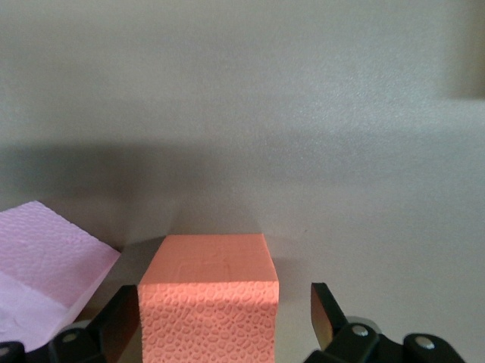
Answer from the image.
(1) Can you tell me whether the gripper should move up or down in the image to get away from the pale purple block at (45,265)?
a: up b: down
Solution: b
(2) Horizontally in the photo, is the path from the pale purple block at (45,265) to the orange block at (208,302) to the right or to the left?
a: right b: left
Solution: a
